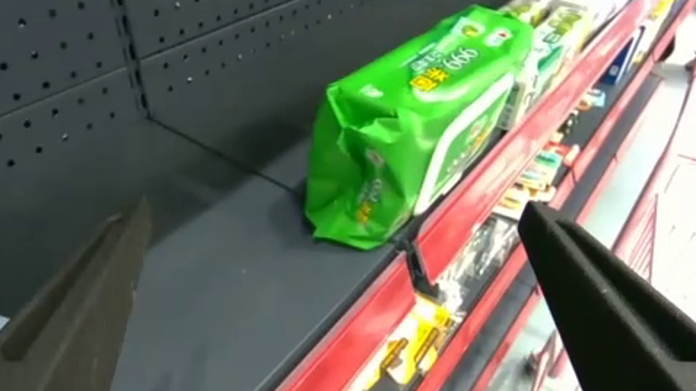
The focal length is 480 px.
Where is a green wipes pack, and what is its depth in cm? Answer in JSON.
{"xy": [409, 114], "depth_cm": 26.3}
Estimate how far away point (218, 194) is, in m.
0.389
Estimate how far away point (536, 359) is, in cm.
121.0
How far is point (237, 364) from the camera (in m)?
0.277
